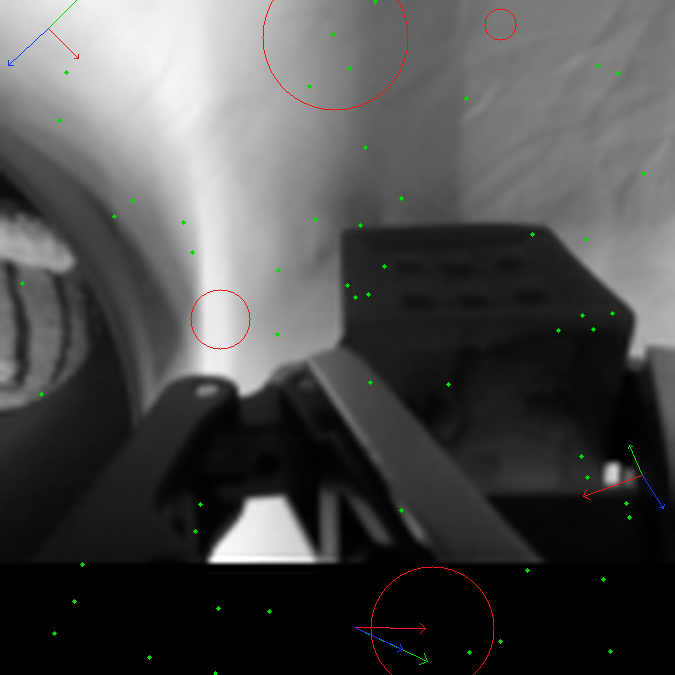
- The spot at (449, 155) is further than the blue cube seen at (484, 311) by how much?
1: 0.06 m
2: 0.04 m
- 1
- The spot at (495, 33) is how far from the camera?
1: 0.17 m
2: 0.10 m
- 1
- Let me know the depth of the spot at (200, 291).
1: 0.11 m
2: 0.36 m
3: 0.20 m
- 3
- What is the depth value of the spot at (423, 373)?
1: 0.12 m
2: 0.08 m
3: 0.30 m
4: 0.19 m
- 1
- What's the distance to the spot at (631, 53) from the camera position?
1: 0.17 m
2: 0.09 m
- 1
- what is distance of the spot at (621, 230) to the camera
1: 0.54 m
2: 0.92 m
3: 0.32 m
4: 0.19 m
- 4
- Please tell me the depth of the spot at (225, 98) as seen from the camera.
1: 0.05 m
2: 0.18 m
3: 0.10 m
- 2
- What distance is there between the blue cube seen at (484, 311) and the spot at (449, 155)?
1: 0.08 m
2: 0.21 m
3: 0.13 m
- 1
